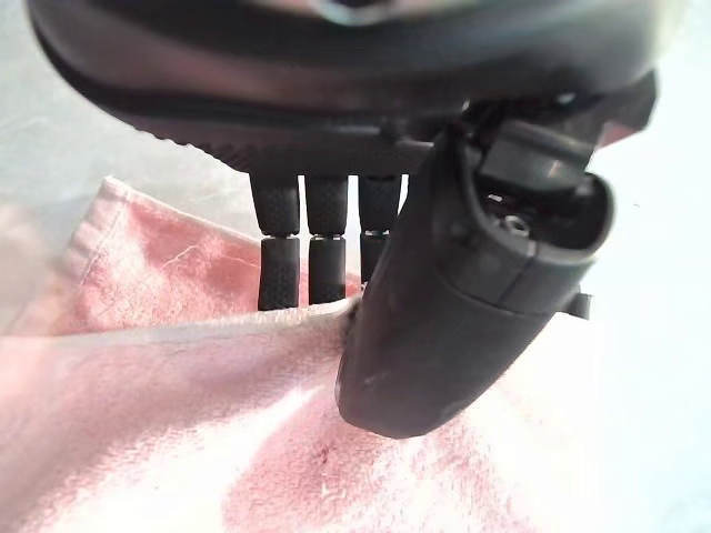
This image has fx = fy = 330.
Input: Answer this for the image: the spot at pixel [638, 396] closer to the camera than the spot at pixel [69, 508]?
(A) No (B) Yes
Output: A
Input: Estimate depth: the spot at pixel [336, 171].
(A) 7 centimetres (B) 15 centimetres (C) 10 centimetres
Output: C
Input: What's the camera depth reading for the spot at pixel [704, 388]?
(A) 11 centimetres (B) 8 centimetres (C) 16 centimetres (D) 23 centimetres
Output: D
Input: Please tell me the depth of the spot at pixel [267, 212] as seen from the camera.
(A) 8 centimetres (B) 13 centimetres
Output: B
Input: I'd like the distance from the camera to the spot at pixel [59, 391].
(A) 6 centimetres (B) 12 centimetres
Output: B
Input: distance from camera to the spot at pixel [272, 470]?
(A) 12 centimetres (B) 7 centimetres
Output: A
